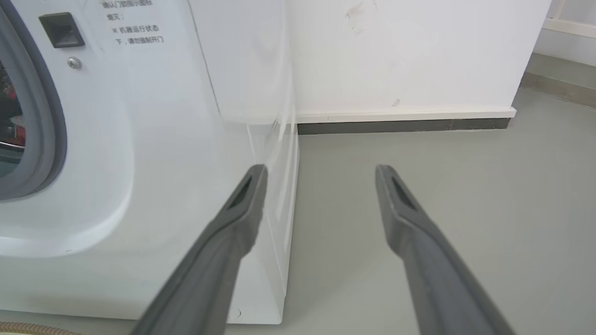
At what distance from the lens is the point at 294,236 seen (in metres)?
0.628

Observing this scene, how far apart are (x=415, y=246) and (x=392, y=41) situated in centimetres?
75.7

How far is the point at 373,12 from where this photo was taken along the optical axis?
0.667 metres

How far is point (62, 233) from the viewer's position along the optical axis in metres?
0.346

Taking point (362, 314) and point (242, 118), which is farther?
point (362, 314)

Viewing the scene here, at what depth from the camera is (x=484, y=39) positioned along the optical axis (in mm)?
680

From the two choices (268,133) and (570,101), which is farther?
(570,101)

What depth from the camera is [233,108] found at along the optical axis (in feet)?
0.768

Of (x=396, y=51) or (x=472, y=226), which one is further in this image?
(x=396, y=51)

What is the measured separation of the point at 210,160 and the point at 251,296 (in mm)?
250

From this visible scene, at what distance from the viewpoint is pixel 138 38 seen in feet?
0.555

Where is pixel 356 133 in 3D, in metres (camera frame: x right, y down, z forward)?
(0.192, -0.114, 0.901)

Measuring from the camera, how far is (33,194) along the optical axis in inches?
12.23

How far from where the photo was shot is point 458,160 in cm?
76.0

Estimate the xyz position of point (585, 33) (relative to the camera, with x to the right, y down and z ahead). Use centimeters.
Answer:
(114.2, -53.4, 95.2)

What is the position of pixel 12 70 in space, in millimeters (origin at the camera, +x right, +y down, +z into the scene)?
(-216, -73, 208)

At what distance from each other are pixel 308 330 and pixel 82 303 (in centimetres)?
36.6

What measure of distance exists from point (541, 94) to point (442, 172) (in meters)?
0.680

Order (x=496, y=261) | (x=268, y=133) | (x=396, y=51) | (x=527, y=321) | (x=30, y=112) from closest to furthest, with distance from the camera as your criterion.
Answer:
(x=30, y=112)
(x=268, y=133)
(x=527, y=321)
(x=496, y=261)
(x=396, y=51)

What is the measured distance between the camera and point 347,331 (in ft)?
1.539

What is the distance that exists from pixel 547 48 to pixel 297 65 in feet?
3.907

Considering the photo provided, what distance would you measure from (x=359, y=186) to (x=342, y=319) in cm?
33.3

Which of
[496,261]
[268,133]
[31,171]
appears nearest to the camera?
[31,171]
